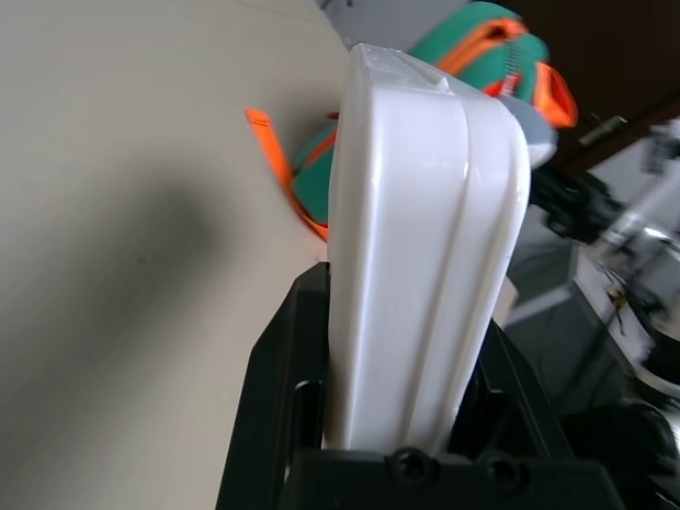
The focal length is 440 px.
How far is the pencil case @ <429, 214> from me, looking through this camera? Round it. 7 centimetres.
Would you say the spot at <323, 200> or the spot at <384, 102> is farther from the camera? The spot at <323, 200>.
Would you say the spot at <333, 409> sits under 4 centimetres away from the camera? No.
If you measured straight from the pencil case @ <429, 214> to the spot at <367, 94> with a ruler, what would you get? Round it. 2 centimetres.
